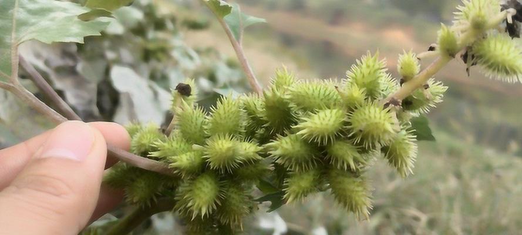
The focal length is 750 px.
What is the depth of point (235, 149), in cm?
25.4
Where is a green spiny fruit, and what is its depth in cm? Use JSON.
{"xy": [322, 126], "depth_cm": 24.3}
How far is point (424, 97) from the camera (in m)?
0.257
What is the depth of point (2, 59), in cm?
27.8
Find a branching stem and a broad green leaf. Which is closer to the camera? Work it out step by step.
Branching stem: pixel (443, 60), depth: about 24.2 cm
Broad green leaf: pixel (138, 97), depth: about 41.5 cm
Compare the depths: 24.2 < 41.5
Closer to the camera: branching stem
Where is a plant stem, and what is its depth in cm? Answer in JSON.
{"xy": [61, 118], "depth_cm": 27.6}
